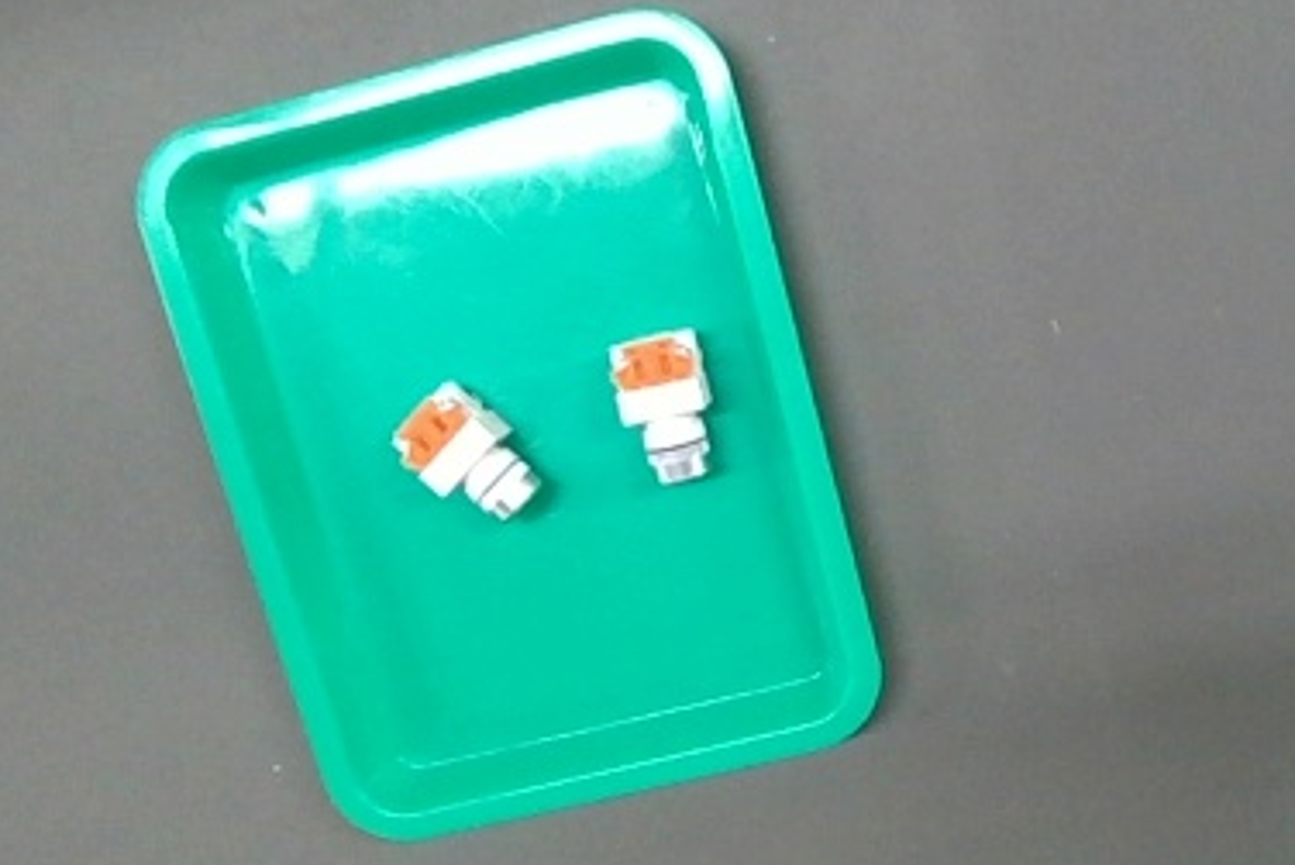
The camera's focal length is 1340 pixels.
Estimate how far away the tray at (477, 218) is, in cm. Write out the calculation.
Real size ≈ 33.1 cm
Edges: (414, 71), (605, 798)
Apparent size = sqrt((605 - 414)^2 + (798 - 71)^2) = 752 px
Distance from the camera = focal length * real size / apparent size = 1340 * 33.1 / 752 = 59.0 cm
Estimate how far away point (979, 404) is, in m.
0.605
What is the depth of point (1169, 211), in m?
0.588
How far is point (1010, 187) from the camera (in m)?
0.588
